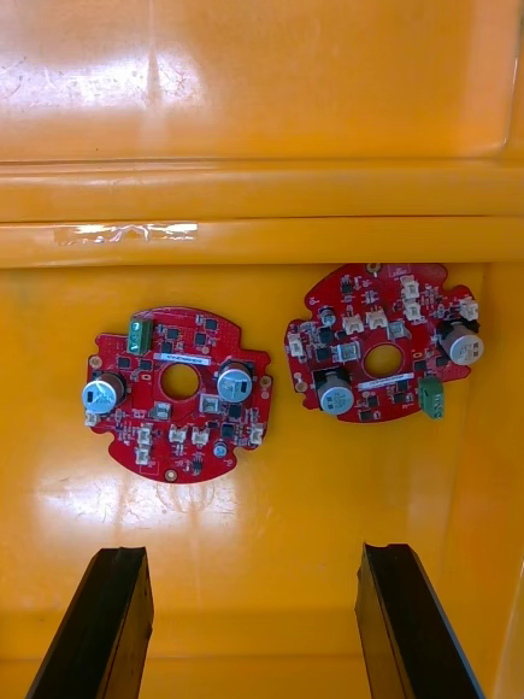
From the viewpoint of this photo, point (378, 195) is 15 cm away.
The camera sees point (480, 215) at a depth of 15 cm.
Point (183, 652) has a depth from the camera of 31 cm.
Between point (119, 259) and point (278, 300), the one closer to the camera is point (119, 259).
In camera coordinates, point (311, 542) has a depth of 28 cm.
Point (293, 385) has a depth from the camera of 24 cm.
